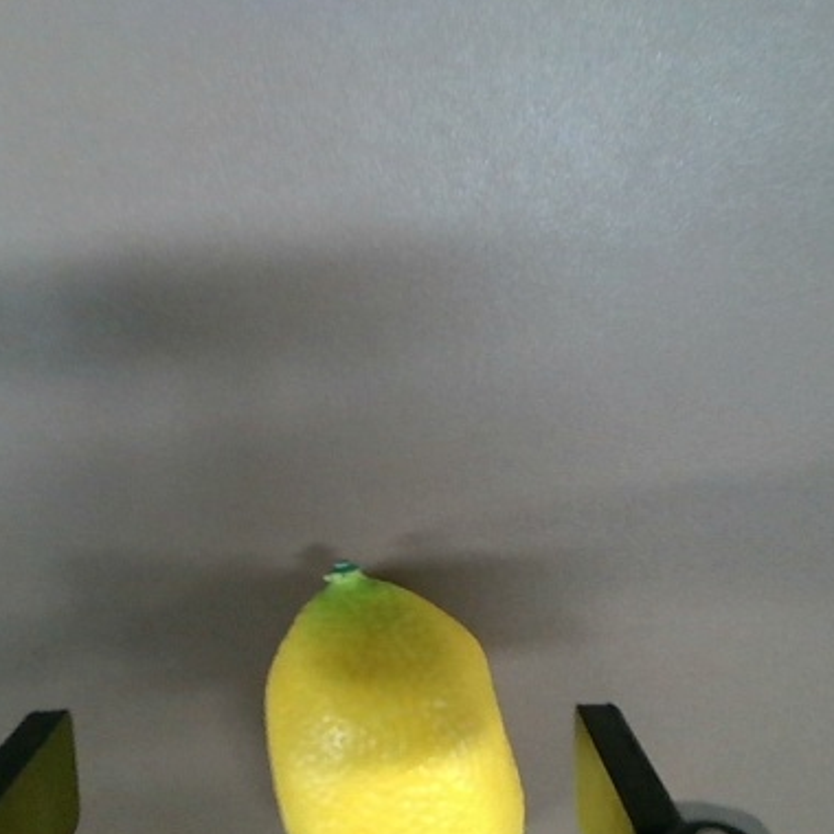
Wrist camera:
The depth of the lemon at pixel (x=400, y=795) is 7.3 inches.
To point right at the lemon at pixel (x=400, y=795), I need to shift 0.6 inches right and 1.1 inches down.
